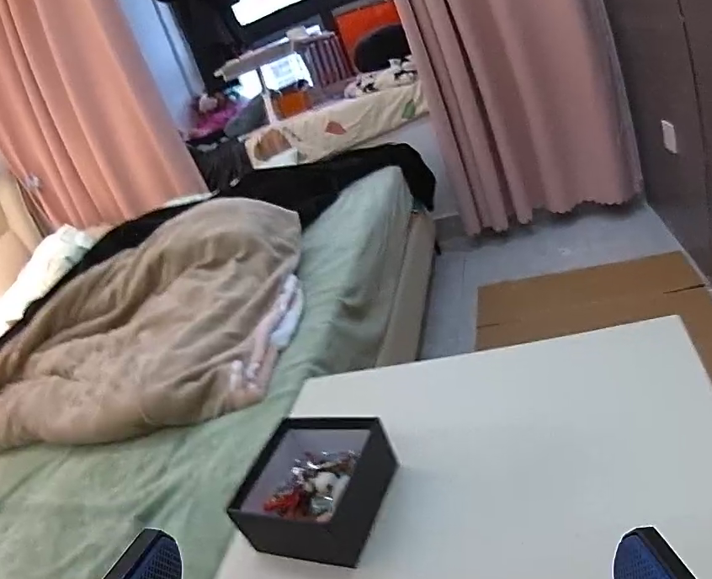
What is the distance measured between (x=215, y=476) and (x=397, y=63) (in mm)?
1742

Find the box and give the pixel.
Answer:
(314,518)

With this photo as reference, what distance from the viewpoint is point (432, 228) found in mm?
1865

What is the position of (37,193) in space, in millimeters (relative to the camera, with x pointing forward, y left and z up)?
(2270, 1616, 556)

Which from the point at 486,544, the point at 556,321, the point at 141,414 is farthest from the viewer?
the point at 556,321

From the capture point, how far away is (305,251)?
44.52 inches

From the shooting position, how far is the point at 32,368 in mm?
966

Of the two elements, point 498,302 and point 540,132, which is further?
point 540,132

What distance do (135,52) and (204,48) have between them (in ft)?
1.215

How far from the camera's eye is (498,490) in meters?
0.381

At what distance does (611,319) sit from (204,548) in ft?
3.807

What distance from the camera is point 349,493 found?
37.3cm

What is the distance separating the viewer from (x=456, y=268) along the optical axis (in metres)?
1.848

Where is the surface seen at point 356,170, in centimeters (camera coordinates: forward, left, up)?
(153.0, 0.2, 35.8)

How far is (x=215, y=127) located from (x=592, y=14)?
1.951 m

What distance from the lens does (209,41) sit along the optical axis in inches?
86.44

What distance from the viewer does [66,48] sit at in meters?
1.885

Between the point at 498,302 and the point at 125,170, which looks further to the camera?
the point at 125,170
